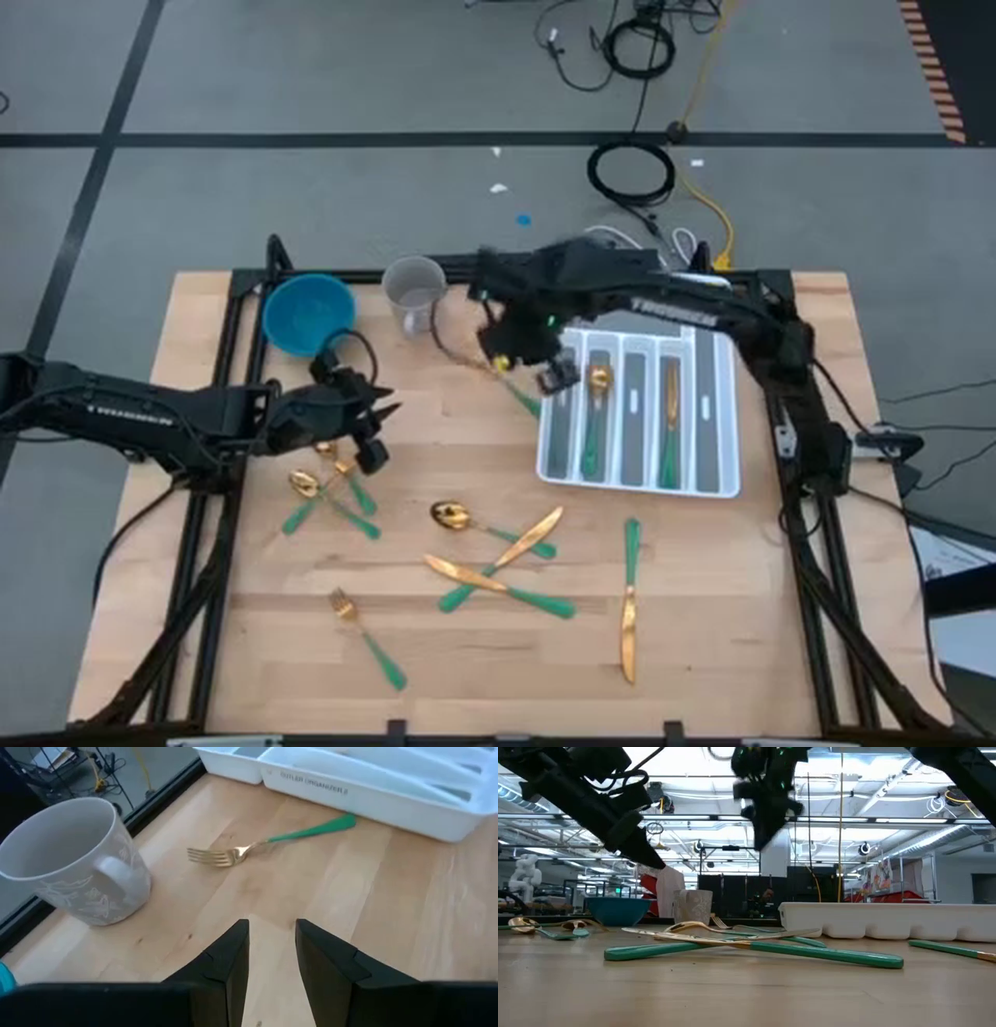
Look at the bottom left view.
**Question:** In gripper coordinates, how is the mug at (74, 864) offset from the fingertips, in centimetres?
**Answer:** Left 14.5 centimeters; up 0.9 centimeters; forward 8.8 centimeters.

